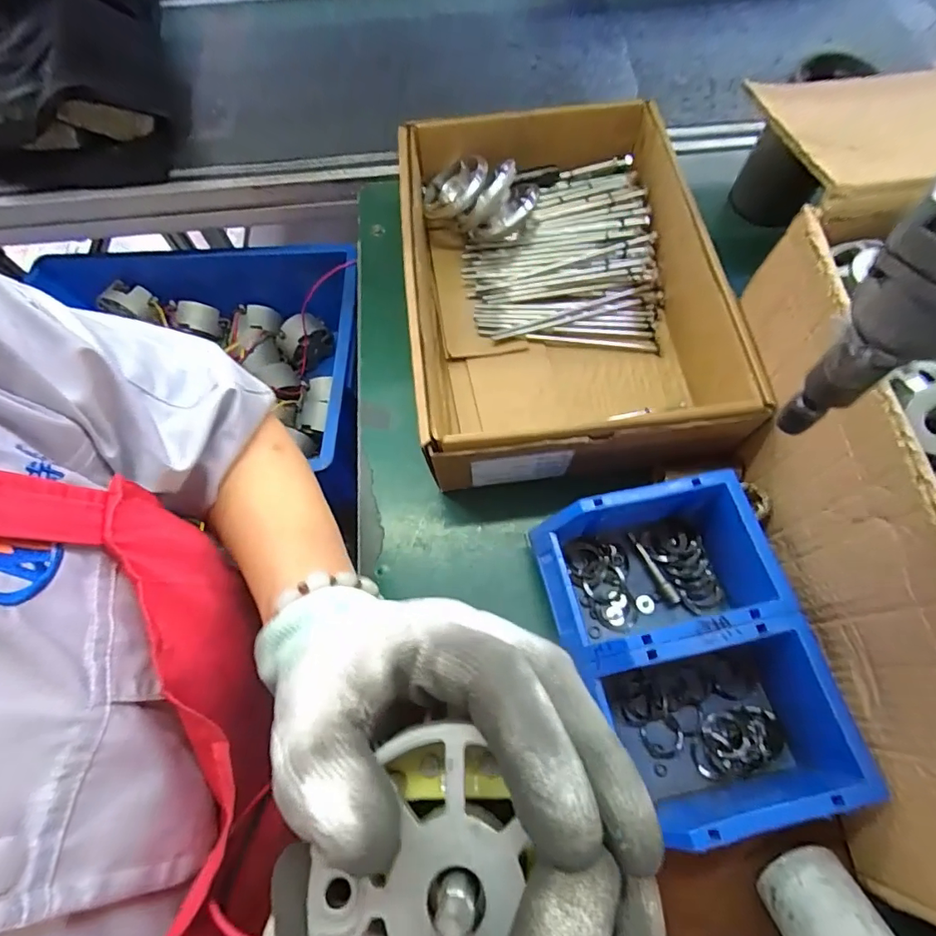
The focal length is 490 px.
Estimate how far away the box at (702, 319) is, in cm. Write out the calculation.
Edge pixels: (559, 106), (601, 472)
Actual size ≈ 35.1 cm
Size in pixels = √((601 - 559)² + (472 - 106)²) = 368 px
Depth = focal length · actual size / size in pixels = 490 · 35.1 / 368 = 46.7 cm
